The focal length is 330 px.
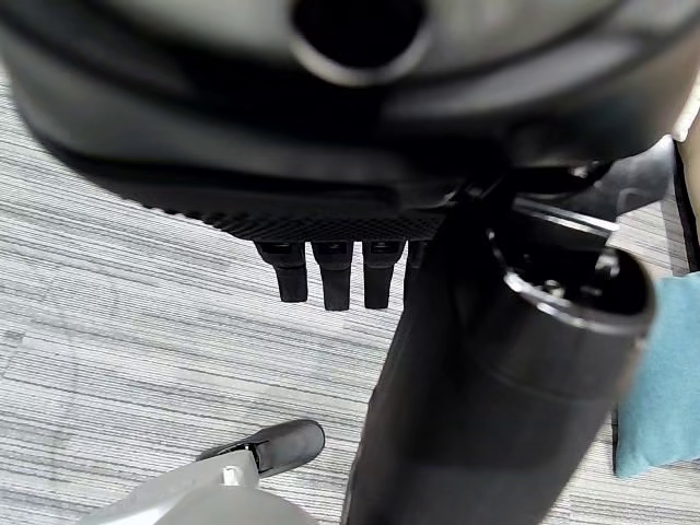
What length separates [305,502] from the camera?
548 millimetres

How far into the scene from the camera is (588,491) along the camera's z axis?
2.068ft

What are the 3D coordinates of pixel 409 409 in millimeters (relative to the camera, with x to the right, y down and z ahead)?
(11, 34, 84)

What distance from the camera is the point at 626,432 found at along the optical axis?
2.114 feet

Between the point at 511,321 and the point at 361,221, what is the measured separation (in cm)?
4.0

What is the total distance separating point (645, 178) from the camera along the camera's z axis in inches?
2.52

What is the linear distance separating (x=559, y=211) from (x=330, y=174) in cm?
4.5

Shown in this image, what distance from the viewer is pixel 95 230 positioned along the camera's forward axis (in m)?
0.57

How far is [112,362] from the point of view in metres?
0.54

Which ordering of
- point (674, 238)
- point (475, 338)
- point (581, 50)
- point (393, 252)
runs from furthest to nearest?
point (674, 238)
point (393, 252)
point (475, 338)
point (581, 50)

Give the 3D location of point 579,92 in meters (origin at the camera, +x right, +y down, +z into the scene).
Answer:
(0.031, -0.026, 0.048)

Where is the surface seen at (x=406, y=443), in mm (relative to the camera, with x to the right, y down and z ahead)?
(10, 44, 86)

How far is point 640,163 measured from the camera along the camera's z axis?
0.06 metres

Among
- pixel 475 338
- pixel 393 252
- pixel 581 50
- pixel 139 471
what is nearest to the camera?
pixel 581 50

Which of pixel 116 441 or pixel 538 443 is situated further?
pixel 116 441

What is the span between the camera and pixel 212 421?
1.786 feet

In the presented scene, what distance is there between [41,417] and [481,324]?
71.6 cm

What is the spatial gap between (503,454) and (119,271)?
66.7 cm

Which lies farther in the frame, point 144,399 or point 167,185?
point 144,399

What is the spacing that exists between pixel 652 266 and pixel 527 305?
0.97 metres

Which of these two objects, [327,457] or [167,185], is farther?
[327,457]

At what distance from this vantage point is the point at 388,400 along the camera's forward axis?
0.308 ft

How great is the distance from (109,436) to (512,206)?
2.221ft
